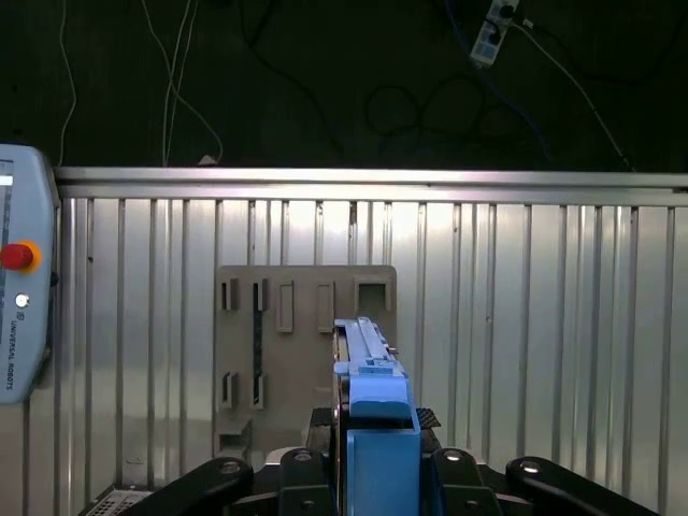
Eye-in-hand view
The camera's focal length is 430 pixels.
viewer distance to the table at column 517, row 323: 19.2 inches
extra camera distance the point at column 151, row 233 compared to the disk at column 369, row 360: 13.9 inches
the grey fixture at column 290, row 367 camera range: 19.4 inches
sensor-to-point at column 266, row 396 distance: 19.5 inches
